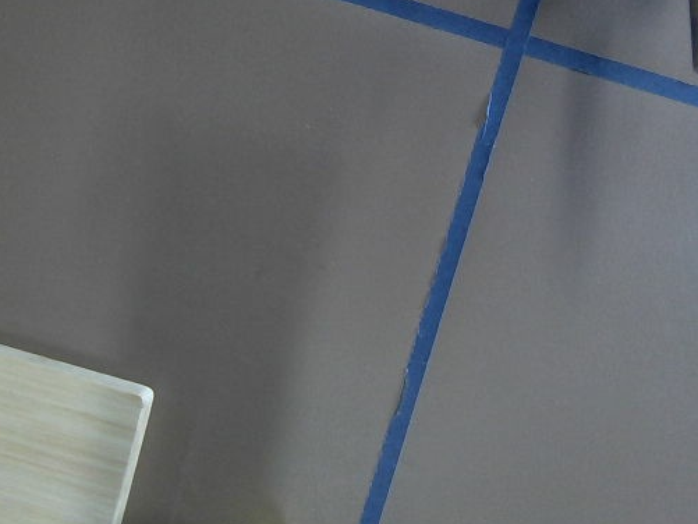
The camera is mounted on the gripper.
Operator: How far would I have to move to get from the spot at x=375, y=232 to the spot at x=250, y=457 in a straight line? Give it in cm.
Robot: 13.7cm.
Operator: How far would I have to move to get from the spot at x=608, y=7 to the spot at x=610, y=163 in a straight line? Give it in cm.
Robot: 7.9cm.
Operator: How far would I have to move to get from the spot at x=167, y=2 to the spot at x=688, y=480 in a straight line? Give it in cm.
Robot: 37.0cm.
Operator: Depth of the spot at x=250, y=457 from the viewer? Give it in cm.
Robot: 34.8cm.
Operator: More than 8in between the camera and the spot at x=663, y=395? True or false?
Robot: True.
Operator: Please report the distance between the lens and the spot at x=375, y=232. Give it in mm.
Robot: 335mm.
